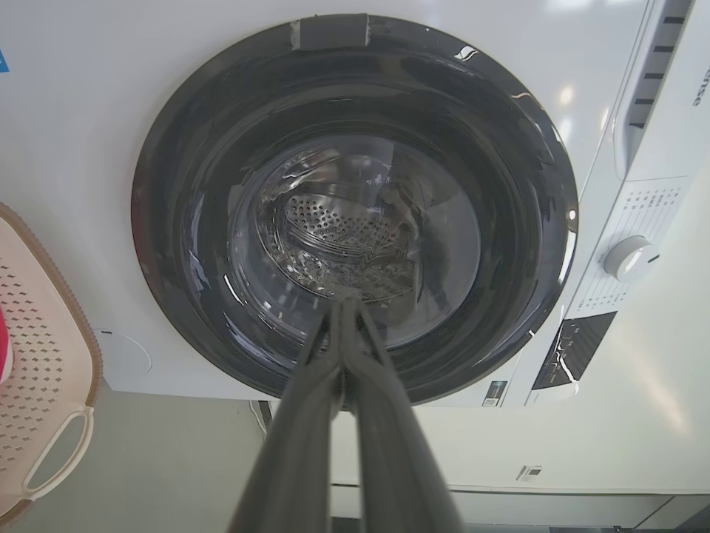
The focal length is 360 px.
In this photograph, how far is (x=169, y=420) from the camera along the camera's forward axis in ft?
2.89

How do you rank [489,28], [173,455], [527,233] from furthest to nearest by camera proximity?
[173,455] > [527,233] > [489,28]

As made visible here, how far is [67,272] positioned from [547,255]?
61.1cm

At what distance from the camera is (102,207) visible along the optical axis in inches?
16.38

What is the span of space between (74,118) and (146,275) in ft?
0.60

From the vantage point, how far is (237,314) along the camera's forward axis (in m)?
0.47

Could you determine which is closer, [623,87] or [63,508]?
[623,87]

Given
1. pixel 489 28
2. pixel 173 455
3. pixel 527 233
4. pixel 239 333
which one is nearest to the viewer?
pixel 489 28

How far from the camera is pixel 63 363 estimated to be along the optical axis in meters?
0.45

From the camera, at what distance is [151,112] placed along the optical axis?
1.131 feet

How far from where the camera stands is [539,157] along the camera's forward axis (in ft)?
1.07

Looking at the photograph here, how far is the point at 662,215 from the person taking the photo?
38.6 centimetres

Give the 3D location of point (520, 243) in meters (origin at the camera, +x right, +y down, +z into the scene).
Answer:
(0.175, -0.025, 0.385)

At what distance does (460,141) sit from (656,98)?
6.95 inches

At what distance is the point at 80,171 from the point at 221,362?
11.46 inches

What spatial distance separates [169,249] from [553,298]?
440 mm

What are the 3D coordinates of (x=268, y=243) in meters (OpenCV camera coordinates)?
(-0.108, -0.028, 0.445)

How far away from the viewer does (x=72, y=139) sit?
367 millimetres

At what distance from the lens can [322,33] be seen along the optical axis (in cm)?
27.5

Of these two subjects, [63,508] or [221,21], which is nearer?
[221,21]

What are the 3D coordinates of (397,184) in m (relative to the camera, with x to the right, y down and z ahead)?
(0.047, -0.091, 0.399)

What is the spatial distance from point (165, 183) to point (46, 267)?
162 millimetres
